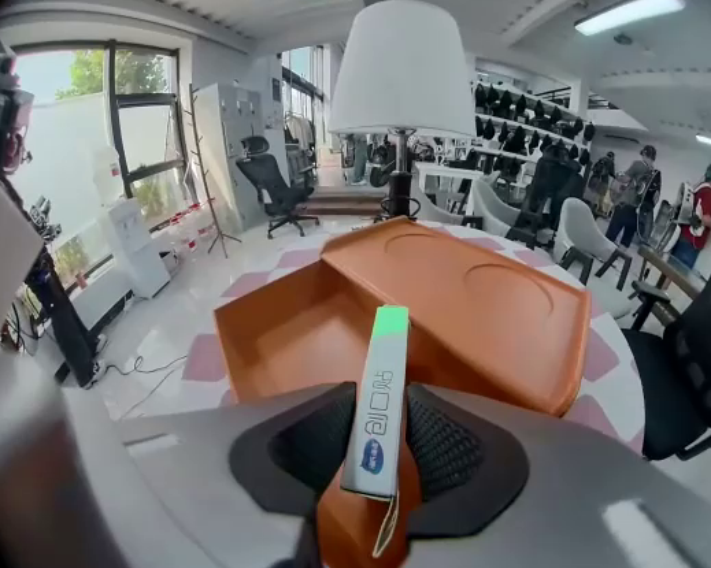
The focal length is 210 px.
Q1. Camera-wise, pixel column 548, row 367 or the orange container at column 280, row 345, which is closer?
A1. pixel column 548, row 367

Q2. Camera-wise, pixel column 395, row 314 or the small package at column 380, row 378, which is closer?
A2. small package at column 380, row 378

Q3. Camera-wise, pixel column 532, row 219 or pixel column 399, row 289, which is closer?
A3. pixel column 399, row 289

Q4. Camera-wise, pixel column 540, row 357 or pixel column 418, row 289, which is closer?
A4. pixel column 540, row 357

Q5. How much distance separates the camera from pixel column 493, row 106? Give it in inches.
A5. 69.3

